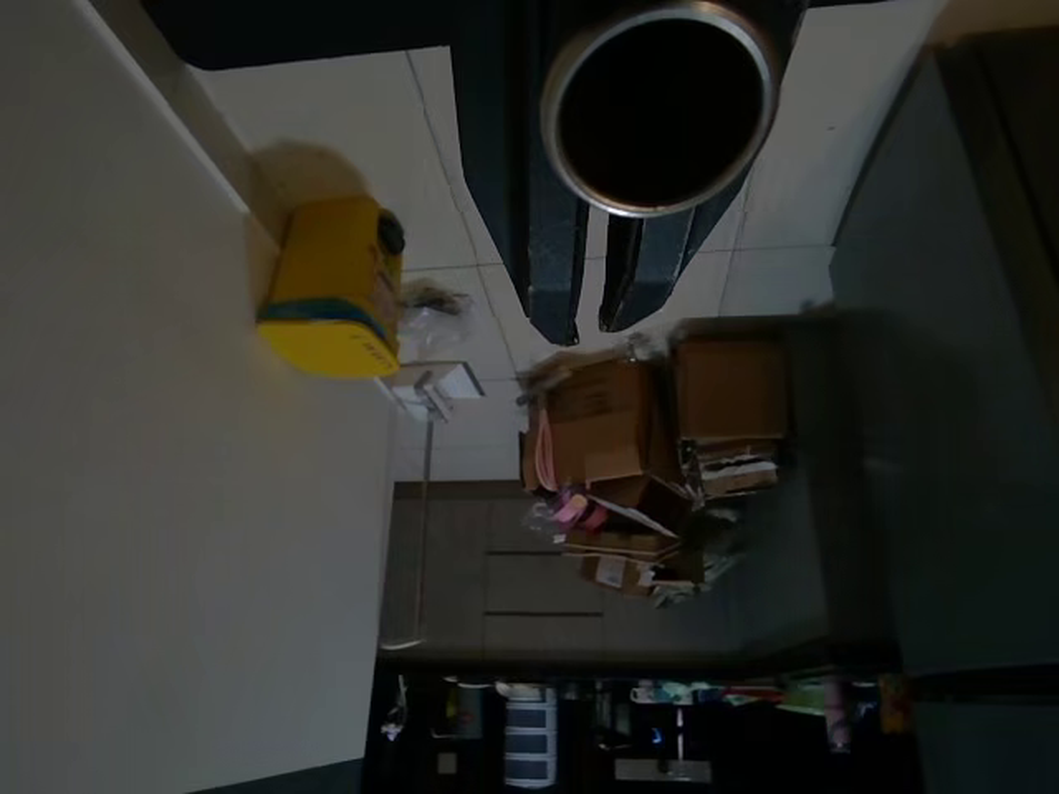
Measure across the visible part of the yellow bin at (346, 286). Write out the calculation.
Physical size ≈ 21.9 cm
Edges: (273, 283), (397, 289)
Size in pixels = √((397 − 273)² + (289 − 283)²) = 124 px
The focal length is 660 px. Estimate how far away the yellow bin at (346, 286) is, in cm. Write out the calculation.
Depth = focal length × physical size ÷ size in pixels = 660 × 21.9 ÷ 124 = 116.6 cm
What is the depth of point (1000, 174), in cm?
77.1
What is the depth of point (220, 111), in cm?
102.4
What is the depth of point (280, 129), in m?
1.060
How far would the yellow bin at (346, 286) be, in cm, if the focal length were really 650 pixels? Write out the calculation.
Depth = focal length × physical size ÷ size in pixels = 650 × 21.9 ÷ 124 = 114.8 cm
